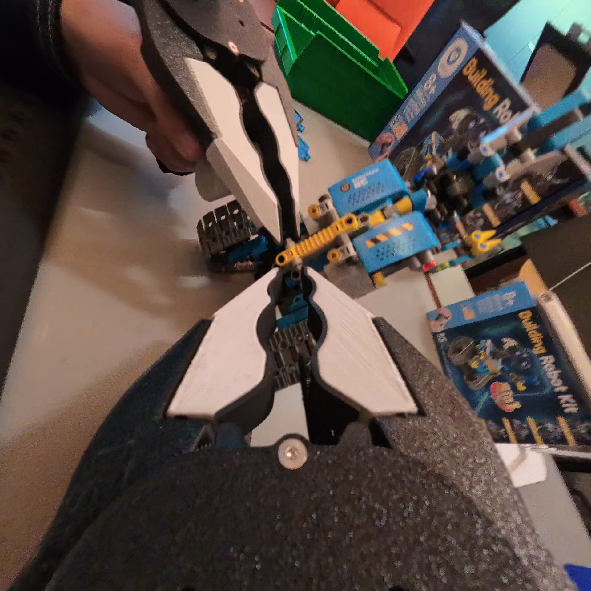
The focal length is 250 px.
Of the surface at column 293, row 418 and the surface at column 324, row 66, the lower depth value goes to the surface at column 293, row 418.
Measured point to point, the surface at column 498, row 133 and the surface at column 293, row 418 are 10 inches apart.
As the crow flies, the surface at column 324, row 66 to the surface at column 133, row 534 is 23 inches.
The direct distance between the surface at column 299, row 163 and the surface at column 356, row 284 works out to 12 inches.
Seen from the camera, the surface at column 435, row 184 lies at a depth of 6 inches.
